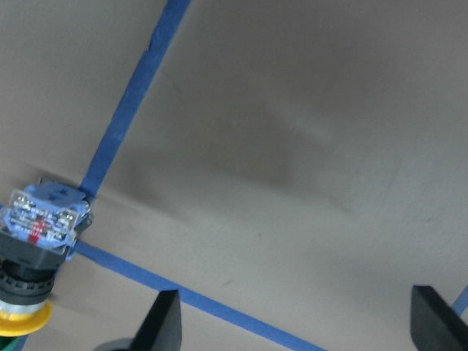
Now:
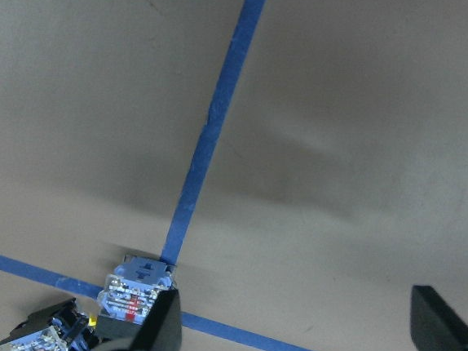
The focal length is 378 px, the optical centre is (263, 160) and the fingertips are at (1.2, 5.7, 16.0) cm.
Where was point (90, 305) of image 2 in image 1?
out of view
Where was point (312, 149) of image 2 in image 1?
[256, 97]
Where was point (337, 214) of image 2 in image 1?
[273, 167]
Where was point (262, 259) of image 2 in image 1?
[188, 203]
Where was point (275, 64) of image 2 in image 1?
out of view
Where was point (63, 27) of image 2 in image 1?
out of view
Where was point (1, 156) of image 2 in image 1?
out of view
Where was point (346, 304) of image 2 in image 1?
[267, 262]
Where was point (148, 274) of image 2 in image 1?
[61, 198]
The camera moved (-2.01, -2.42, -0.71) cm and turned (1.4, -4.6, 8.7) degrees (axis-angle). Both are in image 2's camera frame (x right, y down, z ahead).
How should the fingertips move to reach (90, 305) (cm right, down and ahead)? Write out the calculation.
Match in image 1: out of view, so can't triangulate
Depth by eye ≈ 23.3 cm
Right of the camera = (x - centre x) · depth / focal length = (90 - 263) · 23.3 / 378 = -10.7 cm
Down from the camera = (y - centre y) · depth / focal length = (305 - 160) · 23.3 / 378 = 8.9 cm
Offset = (right, down, depth) - fingertips = (-10.7, 8.9, 23.3) - (1.2, 5.7, 16.0) = (-11.9, 3.2, 7.3) cm
Between the fingers? no
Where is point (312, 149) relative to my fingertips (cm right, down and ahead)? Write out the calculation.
Match in image 1: (256, 97)
Lens distortion: small
With the camera's turn undone = (256, 97) rotated by (-1.4, 4.6, -8.7) degrees = (277, 106)
Shift in y = 106 - 149 = -43 px
Pixels from centre = 106 - 160 = -54 px
Depth = (focal length · move down - pixels from centre · move ahead) / shift = (378 · (-2.42) - (-54) · (-0.71)) / (-43) = (-914.76 - 38.34) / (-43) = -953.1 / (-43) = 22.2 cm
Right of the camera = (x - centre x) · depth / focal length = (312 - 263) · 22.2 / 378 = 2.9 cm
Down from the camera = (y - centre y) · depth / focal length = (149 - 160) · 22.2 / 378 = -0.6 cm
Offset = (right, down, depth) - fingertips = (2.9, -0.6, 22.2) - (1.2, 5.7, 16.0) = (1.7, -6.3, 6.2) cm
Between the fingers? no
